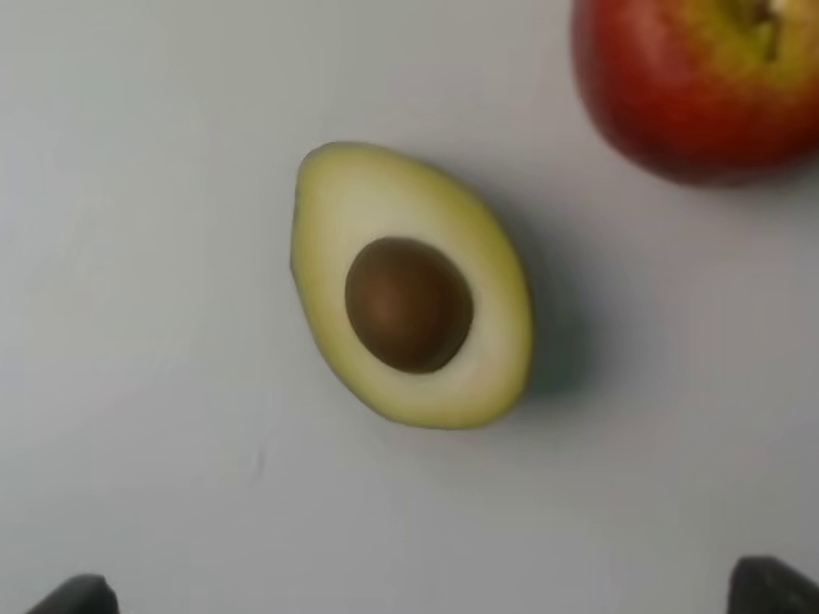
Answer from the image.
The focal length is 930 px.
If this picture were rotated 180 degrees, would the apple at <715, 92> end up to the right or left of the halved avocado at <407, 268>? Left
From the camera's view, is it untrue that the apple at <715, 92> is not to the right of the halved avocado at <407, 268>? Yes
